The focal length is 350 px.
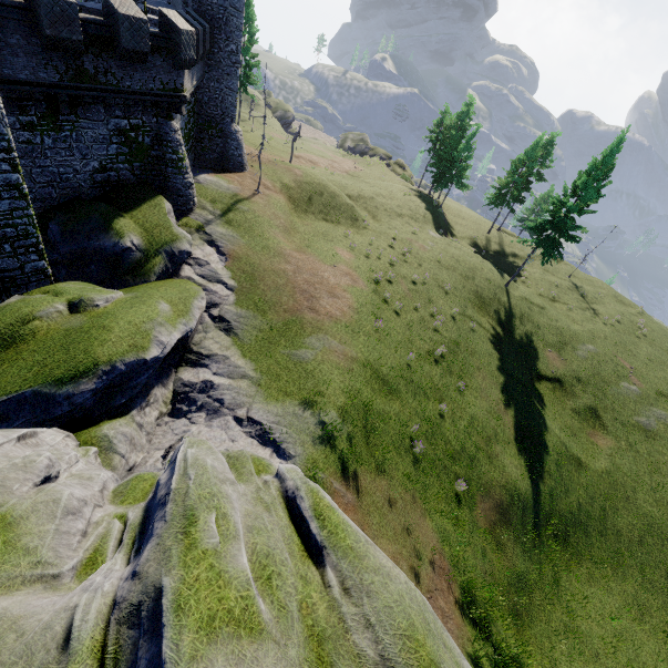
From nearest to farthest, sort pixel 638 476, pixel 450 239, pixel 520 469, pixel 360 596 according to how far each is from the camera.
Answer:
pixel 360 596
pixel 520 469
pixel 638 476
pixel 450 239

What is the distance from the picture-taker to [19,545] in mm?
5532

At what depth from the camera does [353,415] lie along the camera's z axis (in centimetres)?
1608

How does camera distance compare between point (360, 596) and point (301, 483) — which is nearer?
point (360, 596)

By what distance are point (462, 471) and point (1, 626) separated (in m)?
19.5

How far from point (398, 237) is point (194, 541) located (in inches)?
1345

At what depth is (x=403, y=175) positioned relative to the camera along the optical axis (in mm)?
57757

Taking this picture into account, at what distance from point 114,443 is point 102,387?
195 cm

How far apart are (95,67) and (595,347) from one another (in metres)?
42.7

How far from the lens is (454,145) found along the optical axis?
46.9 meters

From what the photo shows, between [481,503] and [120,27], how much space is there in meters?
29.3

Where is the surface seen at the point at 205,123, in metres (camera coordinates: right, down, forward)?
(-10.48, -17.27, 29.14)

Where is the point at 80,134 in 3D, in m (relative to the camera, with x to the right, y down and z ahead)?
(-12.89, -10.18, 18.26)

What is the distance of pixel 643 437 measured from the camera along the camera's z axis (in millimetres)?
27465

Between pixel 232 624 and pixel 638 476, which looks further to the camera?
pixel 638 476

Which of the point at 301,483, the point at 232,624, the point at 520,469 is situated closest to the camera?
the point at 232,624

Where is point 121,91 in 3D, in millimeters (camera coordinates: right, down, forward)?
(-10742, -12302, 18087)

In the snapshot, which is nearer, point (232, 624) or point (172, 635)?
point (172, 635)

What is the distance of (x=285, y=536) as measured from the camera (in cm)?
552

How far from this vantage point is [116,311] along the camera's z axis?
567 inches

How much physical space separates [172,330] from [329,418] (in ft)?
25.4

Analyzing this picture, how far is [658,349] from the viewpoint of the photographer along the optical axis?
36.8 meters

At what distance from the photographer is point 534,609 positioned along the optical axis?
17.9 metres
